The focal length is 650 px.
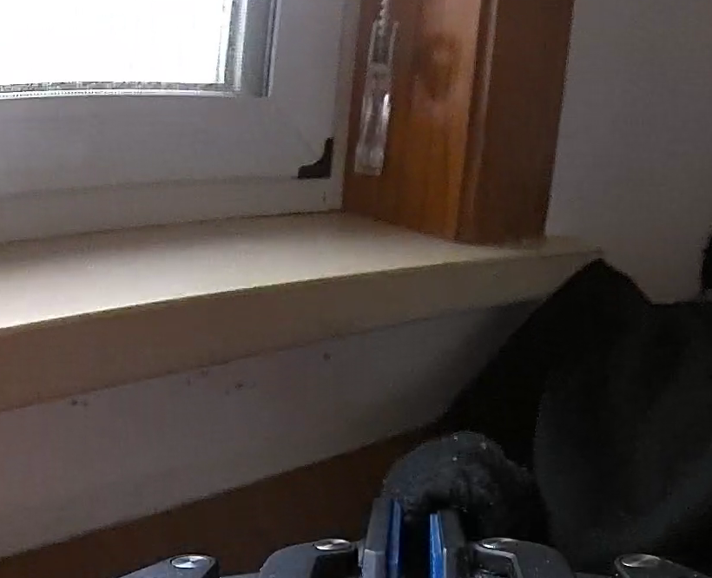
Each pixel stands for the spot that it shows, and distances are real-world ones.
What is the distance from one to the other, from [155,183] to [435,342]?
0.629ft

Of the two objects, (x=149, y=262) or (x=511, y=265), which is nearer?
(x=149, y=262)

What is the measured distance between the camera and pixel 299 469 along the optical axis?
1.128ft

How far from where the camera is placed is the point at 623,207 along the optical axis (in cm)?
52.0

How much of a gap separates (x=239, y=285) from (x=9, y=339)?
9.3 cm

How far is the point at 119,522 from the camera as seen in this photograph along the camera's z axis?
277 mm

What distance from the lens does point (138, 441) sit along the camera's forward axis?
27.9cm

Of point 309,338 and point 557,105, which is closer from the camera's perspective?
point 309,338

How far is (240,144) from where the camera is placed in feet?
1.291

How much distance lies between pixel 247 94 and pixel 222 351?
205mm

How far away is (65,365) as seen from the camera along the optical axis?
0.214m

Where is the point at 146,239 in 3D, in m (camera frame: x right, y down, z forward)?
(-0.108, -0.027, 0.325)

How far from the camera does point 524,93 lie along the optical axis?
1.238 feet

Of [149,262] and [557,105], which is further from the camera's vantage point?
[557,105]

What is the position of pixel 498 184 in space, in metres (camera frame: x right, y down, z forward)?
(0.084, -0.063, 0.381)

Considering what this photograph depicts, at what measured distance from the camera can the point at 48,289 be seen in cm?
23.4

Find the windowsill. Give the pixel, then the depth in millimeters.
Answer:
(97, 321), 219 millimeters

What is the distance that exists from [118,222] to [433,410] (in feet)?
0.731
